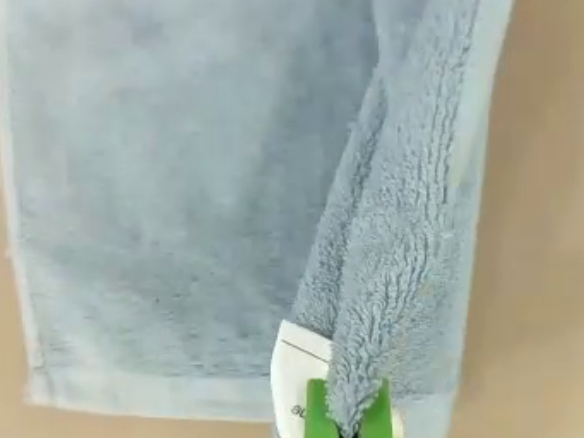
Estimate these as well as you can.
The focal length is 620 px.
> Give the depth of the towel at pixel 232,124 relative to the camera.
21.9 centimetres
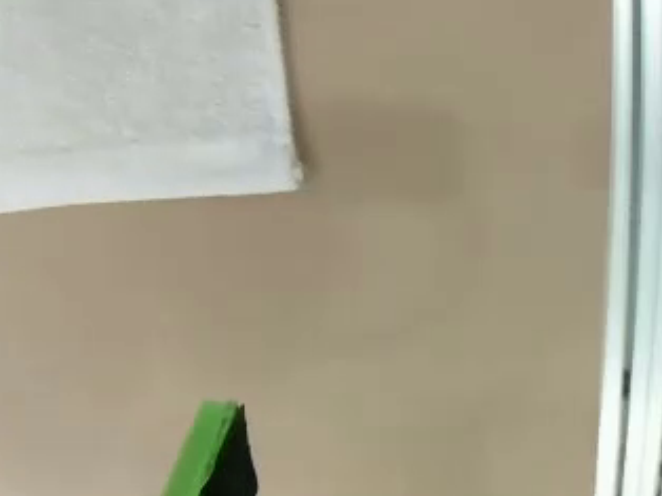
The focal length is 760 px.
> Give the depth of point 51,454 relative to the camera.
31.9 centimetres
